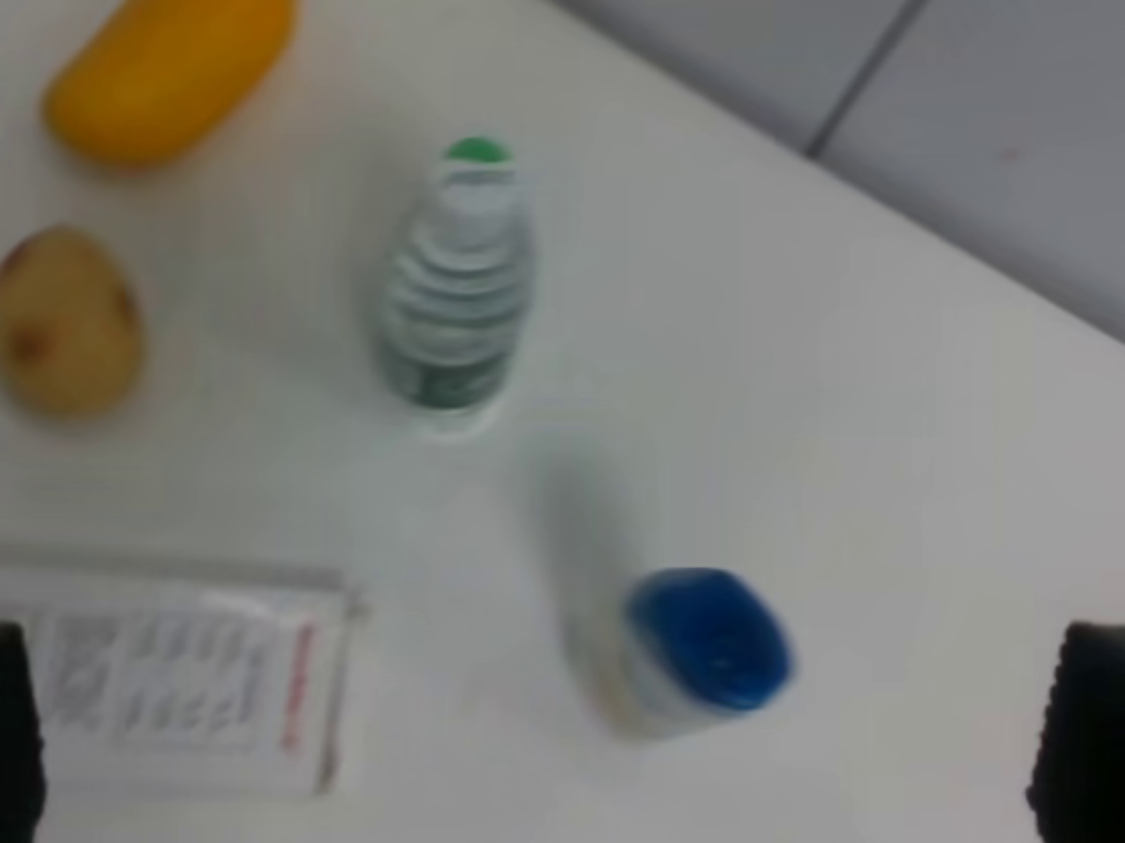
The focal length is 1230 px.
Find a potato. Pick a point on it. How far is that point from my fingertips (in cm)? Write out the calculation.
Where the fingertips would meet: pixel (544, 713), depth ~ 12.0 cm
Potato: pixel (61, 315), depth ~ 49.2 cm
Ahead = object depth - fingertip depth = 49.2 - 12.0 = 37.2 cm
Right of the fingertips ~ -18.3 cm
Down from the fingertips ~ -6.6 cm
Distance = sqrt(ahead**2 + right**2 + down**2) = sqrt(37.2**2 + (-18.3)**2 + (-6.6)**2) = 42.0 cm
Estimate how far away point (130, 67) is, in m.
0.52
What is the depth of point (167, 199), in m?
0.57
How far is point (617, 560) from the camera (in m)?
0.54
